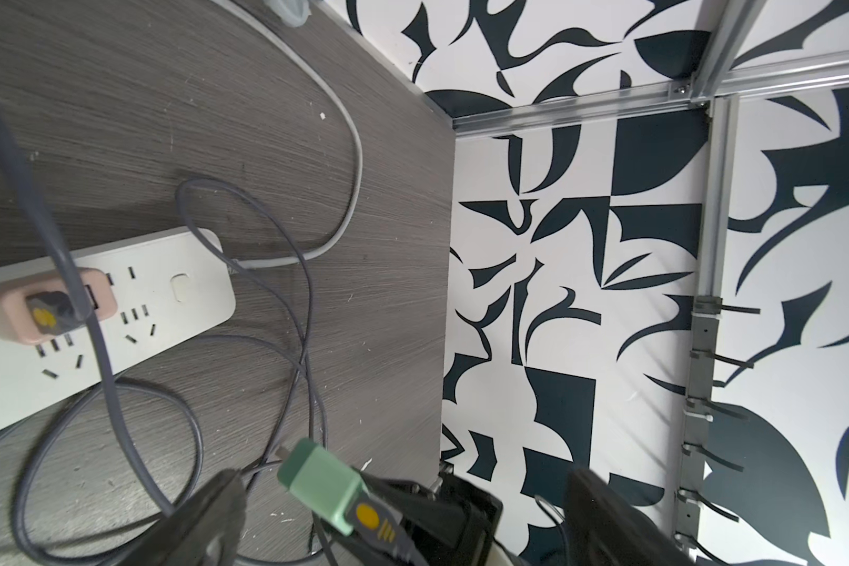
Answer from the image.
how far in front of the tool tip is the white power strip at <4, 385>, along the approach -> About 82 mm.
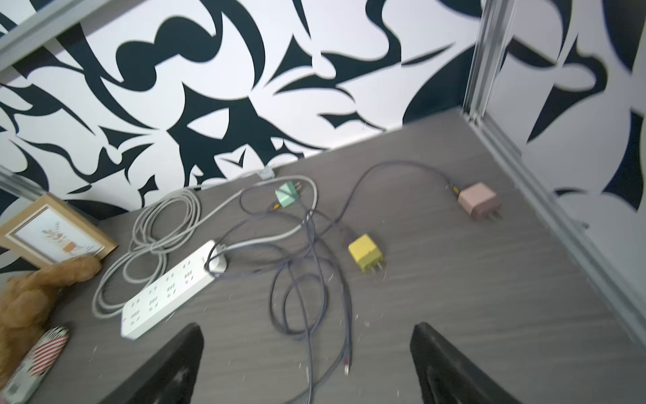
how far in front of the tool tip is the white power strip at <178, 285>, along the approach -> About 263 mm.
